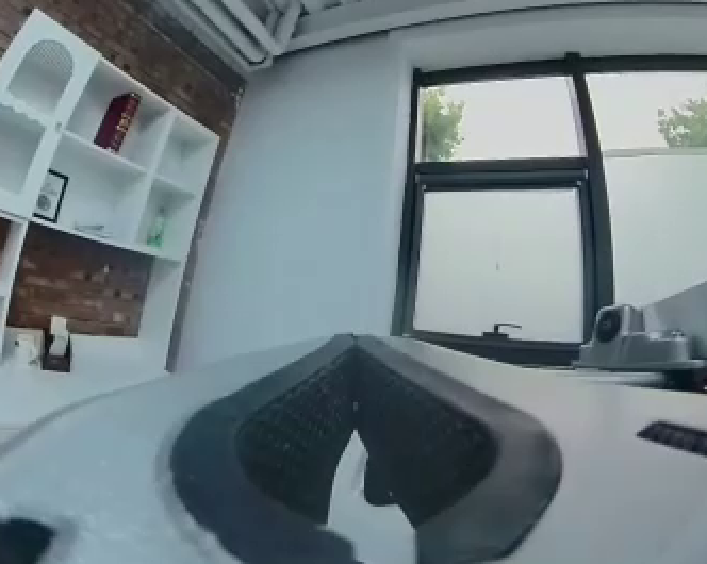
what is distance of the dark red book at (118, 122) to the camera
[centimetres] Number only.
100.0

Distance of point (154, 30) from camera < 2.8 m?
yes

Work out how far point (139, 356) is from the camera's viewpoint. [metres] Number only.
1.439

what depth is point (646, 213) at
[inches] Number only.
47.4

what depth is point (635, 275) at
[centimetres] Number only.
122.8

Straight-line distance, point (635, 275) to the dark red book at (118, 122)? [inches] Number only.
91.5

